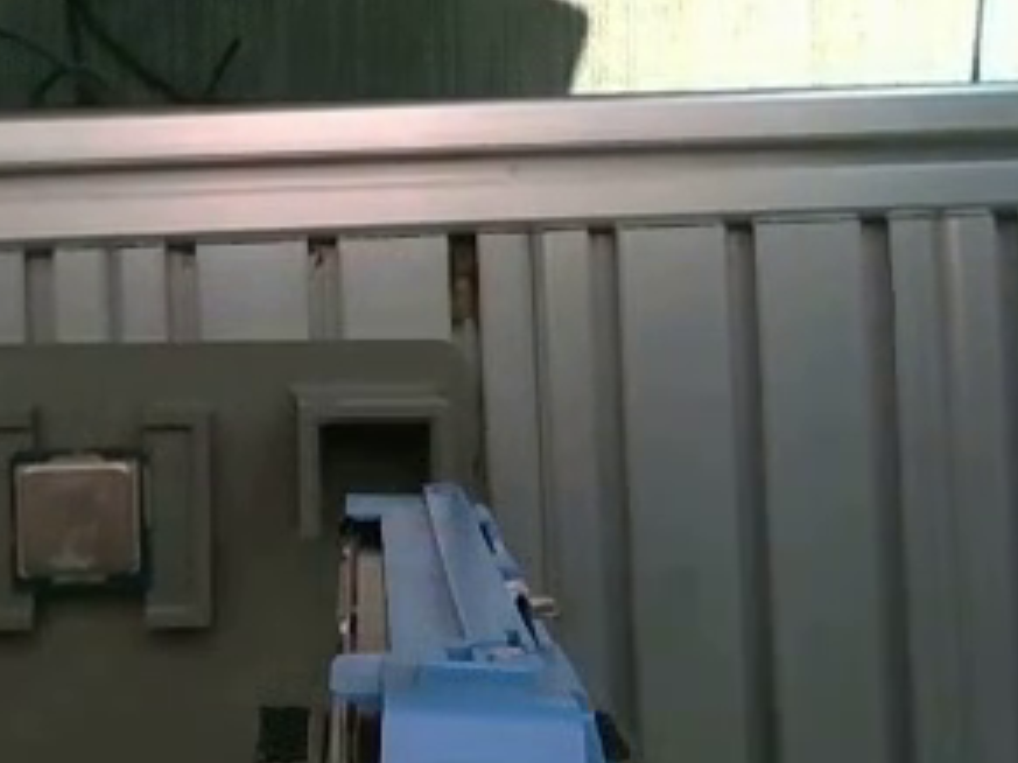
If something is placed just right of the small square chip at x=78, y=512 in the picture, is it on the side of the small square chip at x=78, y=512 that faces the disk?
Yes.
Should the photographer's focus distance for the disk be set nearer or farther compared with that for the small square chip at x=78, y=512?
Nearer.
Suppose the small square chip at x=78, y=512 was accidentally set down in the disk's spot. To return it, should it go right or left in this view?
Left.
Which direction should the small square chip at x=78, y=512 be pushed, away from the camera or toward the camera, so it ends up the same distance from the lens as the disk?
Toward the camera.
